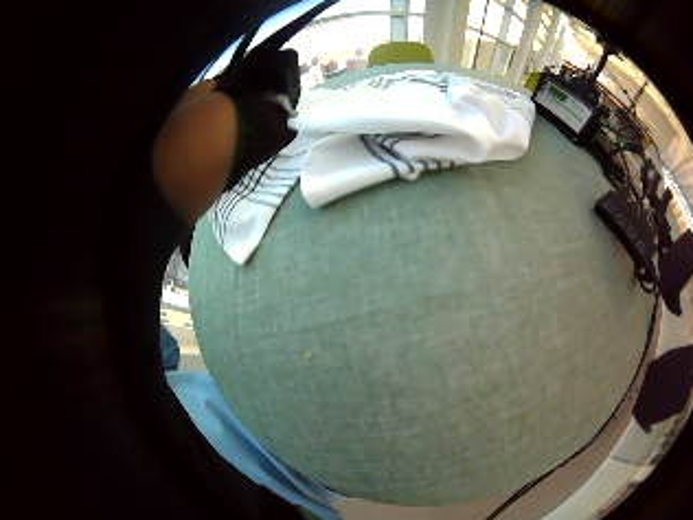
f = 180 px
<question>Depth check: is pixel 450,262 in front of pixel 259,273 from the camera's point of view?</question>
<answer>Yes.</answer>
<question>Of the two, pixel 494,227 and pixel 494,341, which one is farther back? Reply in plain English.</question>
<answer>Of pixel 494,227 and pixel 494,341, the one with the larger depth is pixel 494,227.</answer>
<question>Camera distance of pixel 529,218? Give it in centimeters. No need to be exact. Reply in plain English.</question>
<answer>In camera coordinates, pixel 529,218 has a depth of 8 cm.</answer>
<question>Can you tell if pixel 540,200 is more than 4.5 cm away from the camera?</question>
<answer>Yes.</answer>
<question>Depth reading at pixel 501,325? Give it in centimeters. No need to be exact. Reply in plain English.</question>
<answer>Looking through the camera, pixel 501,325 is about 7 cm away.</answer>
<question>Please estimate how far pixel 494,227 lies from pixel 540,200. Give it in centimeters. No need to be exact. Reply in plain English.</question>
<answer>Pixel 494,227 and pixel 540,200 are 7 cm apart.</answer>
